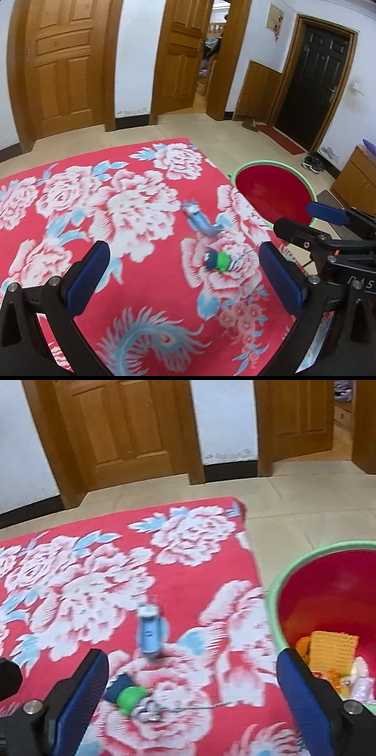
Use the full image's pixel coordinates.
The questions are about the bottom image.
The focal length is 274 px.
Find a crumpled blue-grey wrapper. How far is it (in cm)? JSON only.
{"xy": [149, 630], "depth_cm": 25.8}
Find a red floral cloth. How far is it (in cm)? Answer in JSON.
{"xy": [48, 583], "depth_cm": 33.6}
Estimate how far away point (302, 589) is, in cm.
36.1
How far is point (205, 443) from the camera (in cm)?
150.7
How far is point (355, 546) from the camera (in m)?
0.329
